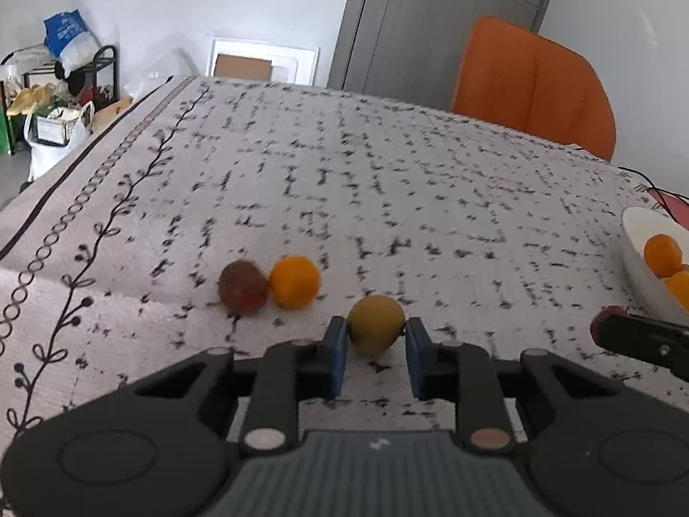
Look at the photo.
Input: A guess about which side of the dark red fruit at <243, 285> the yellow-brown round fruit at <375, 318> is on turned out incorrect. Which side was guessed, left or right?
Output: Left.
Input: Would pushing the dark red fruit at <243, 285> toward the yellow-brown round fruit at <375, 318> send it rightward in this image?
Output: Yes.
